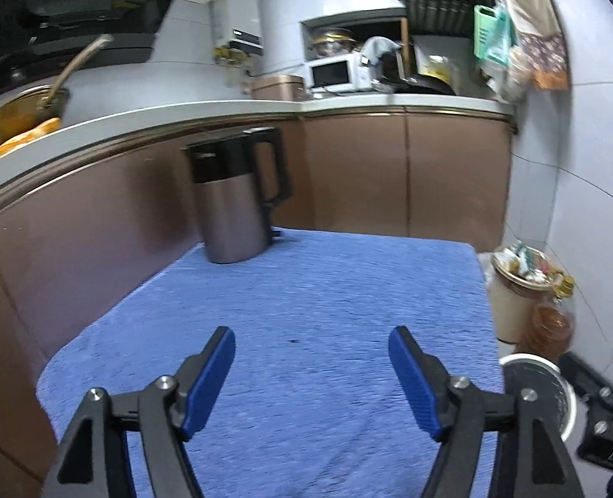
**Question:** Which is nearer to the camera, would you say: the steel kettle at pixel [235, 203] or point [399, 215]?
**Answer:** the steel kettle at pixel [235, 203]

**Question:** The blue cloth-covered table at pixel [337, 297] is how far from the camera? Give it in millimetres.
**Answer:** 362 mm

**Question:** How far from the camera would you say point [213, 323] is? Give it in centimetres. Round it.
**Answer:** 34 cm

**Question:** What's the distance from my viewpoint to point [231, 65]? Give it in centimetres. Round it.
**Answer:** 130 cm

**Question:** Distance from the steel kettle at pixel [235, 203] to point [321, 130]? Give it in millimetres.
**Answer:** 767 mm

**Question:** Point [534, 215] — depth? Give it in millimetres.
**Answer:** 685 mm

